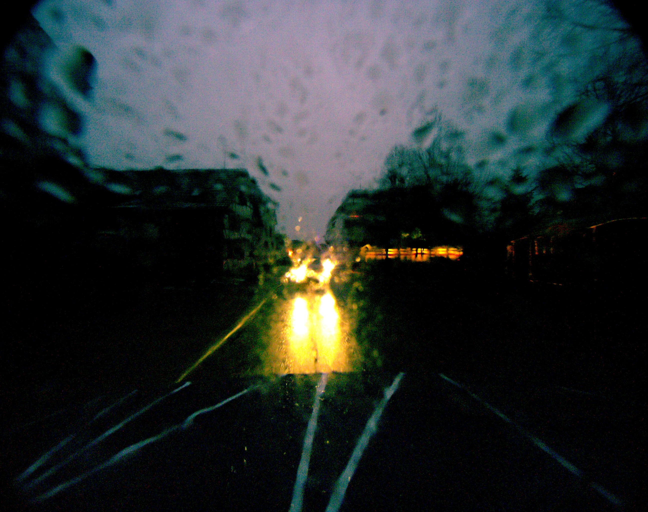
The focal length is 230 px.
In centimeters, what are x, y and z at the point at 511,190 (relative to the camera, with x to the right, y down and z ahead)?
(1275, -469, 1561)

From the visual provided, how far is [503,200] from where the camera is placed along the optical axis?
14.3 meters

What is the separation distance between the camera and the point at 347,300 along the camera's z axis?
870 cm

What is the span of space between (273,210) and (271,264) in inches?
293

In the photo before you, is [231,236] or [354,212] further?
[354,212]

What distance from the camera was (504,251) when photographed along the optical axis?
16.5 meters

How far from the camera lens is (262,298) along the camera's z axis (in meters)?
9.33

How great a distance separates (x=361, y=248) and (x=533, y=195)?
87.2 ft

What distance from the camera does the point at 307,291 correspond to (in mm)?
11234

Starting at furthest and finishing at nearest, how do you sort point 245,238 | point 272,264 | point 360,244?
1. point 360,244
2. point 272,264
3. point 245,238

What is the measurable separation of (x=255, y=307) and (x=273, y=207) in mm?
24662

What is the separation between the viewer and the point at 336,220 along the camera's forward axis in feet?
163

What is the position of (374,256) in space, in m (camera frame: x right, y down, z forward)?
(8.84, -0.40, 40.94)

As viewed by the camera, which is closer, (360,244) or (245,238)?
(245,238)

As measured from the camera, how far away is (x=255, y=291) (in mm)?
11205

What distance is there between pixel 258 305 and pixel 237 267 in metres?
11.4

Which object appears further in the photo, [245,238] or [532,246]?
[245,238]

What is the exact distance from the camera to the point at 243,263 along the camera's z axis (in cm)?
1964

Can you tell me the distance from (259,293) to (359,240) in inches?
1252

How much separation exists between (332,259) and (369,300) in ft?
190

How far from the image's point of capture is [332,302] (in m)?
8.43

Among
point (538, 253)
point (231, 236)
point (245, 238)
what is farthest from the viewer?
point (245, 238)

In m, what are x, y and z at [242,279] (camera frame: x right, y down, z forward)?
(-5.44, 1.33, 14.86)
